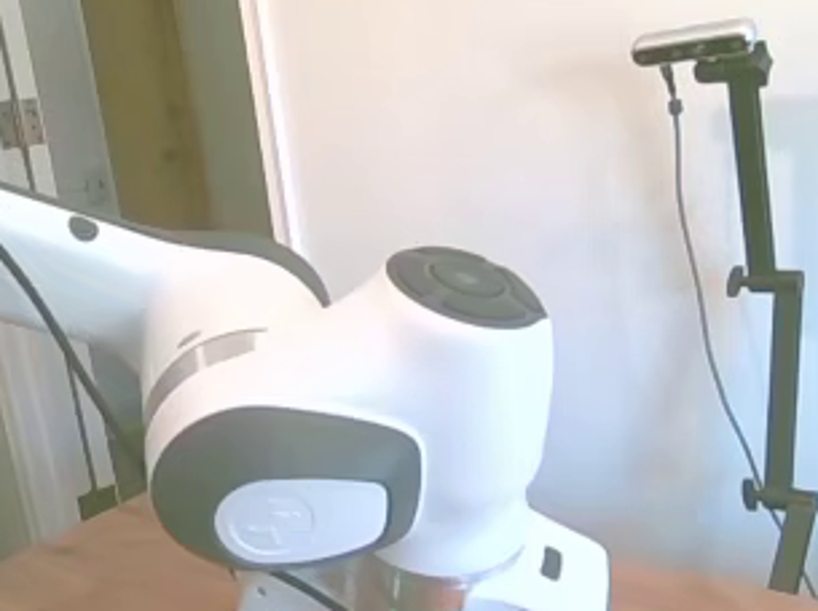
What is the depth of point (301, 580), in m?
0.532
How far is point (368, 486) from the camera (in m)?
0.418
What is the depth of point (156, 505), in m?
0.427
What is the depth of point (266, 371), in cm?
42.0
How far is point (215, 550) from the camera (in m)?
0.426
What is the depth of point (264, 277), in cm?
49.4
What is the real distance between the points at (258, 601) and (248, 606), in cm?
0.8
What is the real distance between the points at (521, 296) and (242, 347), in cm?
11.7
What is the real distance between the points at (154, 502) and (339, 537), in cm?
7.6
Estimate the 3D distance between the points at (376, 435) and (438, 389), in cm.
3.1
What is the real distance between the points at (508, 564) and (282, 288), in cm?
16.4
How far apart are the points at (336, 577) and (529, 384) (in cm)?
16.4
